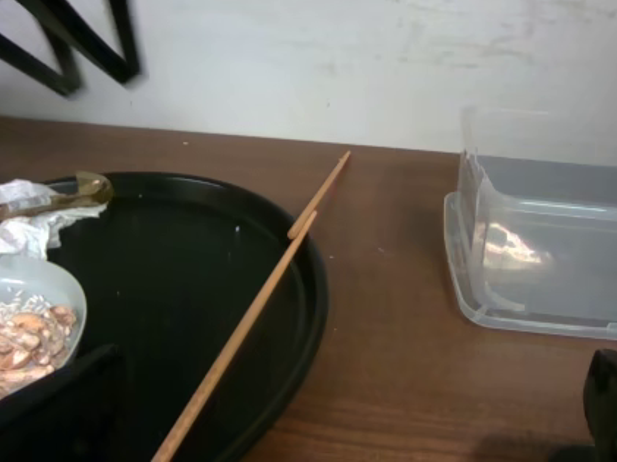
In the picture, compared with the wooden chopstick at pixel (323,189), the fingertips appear lower.
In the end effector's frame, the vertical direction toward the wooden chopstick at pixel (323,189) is down.
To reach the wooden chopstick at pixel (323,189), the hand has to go left.
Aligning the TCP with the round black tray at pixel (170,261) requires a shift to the left.
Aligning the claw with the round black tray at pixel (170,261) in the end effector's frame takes 15.5 cm to the left and 14.1 cm down.
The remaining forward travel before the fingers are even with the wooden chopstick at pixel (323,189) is 39.5 cm.
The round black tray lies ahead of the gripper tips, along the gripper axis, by 26.2 cm.
